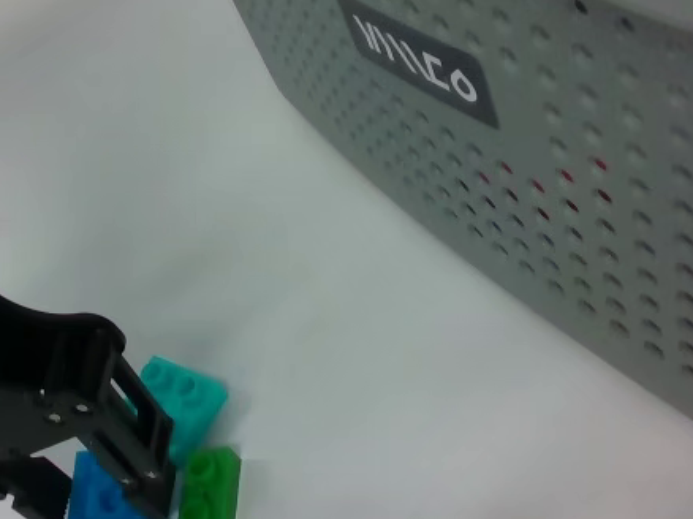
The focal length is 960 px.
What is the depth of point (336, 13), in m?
0.26
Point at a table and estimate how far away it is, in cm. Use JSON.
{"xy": [13, 98], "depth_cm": 48.9}
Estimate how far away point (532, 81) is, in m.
0.19
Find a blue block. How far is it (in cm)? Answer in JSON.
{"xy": [109, 507], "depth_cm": 30.7}
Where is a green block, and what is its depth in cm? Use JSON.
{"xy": [209, 499], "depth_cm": 29.8}
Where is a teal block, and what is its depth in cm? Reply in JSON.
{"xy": [182, 401], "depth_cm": 32.3}
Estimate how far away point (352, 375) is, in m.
0.31
